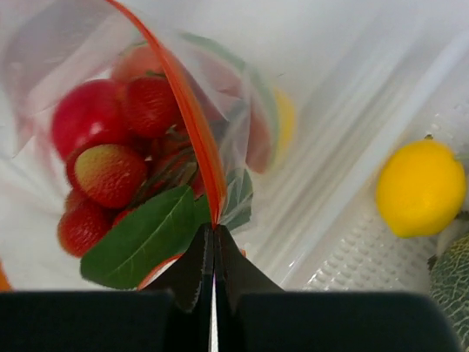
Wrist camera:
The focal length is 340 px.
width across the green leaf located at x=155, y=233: 2.9 cm
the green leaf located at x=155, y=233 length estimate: 6.6 cm
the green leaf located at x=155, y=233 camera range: 17.1 cm
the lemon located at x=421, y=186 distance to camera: 28.0 cm
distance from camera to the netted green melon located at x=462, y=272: 24.0 cm
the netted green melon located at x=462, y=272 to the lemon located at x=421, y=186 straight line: 7.3 cm
